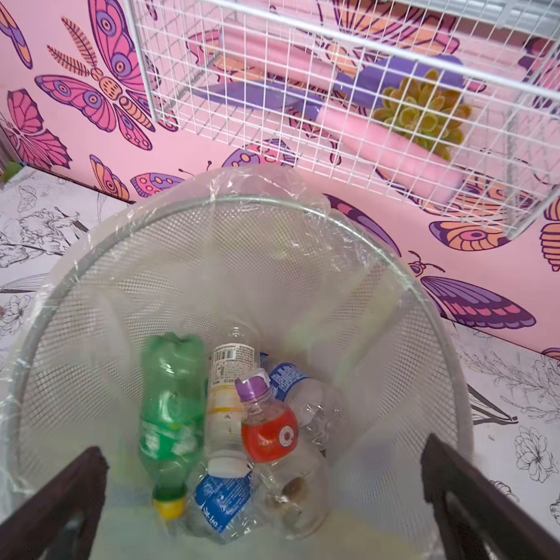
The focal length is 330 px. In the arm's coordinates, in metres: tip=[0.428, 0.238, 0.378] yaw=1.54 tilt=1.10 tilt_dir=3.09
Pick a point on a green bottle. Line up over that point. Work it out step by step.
Green bottle: at (175, 361)
Going straight down, the gripper lands at: (251, 518)
Gap right in the picture ~ -0.077 m
Gap up in the picture ~ 0.109 m
Picture right, in the arm's axes = (cos(yaw), sin(yaw)) = (cos(1.54), sin(1.54)) = (0.031, 1.000)
Picture up, in the arm's axes = (-sin(yaw), cos(yaw)) = (-1.000, 0.031)
Move = gap right * picture right + gap up * picture up = -0.077 * (0.031, 1.000) + 0.109 * (-1.000, 0.031) = (-0.111, -0.074) m
Goal = tip + move = (0.428, 0.238) + (-0.111, -0.074) = (0.317, 0.164) m
Length of the move = sqrt((-0.111)**2 + (-0.074)**2) = 0.133 m
Lined up before the move (within 0.02 m)? 0.133 >= 0.02, so no
